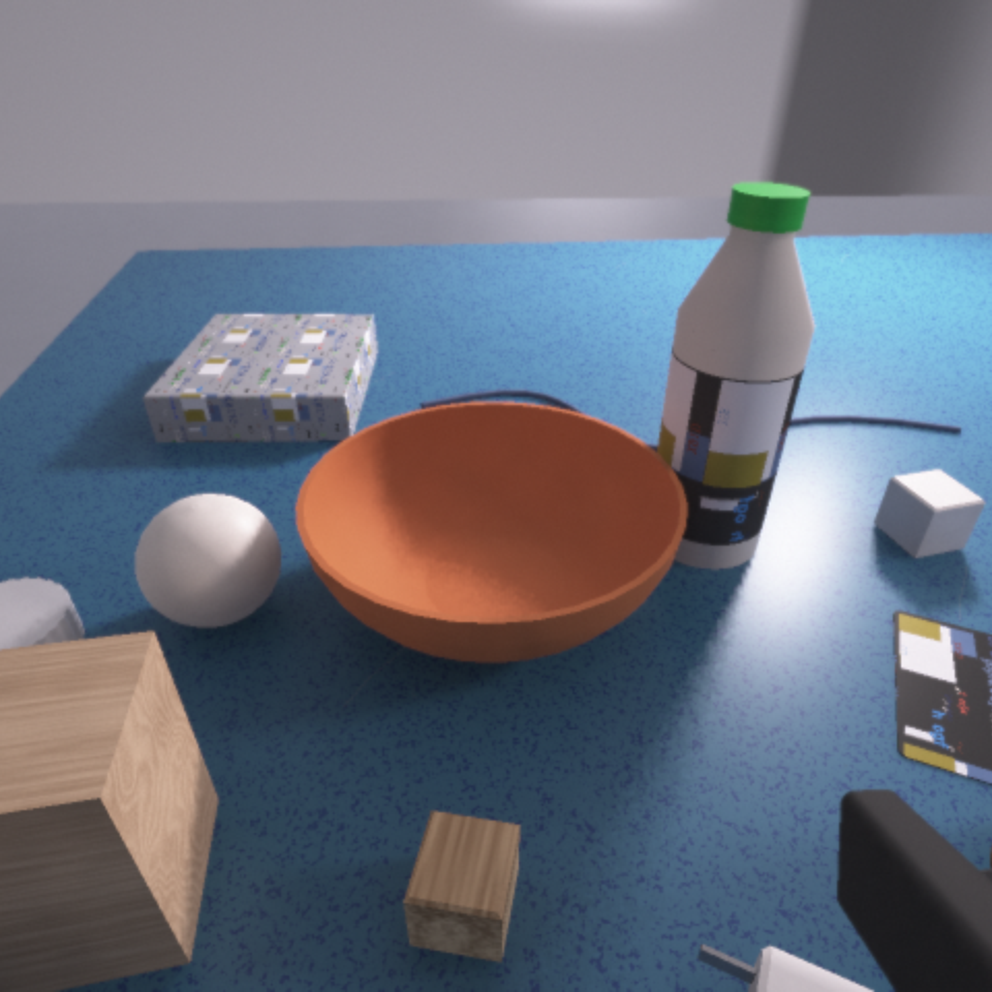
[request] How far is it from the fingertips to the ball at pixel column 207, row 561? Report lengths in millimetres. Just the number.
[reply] 224
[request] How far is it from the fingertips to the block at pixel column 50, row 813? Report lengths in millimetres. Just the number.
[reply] 117
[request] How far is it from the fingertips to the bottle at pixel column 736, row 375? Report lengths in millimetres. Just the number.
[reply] 252
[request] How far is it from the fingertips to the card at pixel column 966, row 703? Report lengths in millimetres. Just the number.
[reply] 281
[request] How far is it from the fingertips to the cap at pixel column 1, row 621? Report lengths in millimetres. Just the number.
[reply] 279
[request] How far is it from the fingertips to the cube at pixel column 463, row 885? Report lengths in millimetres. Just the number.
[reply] 128
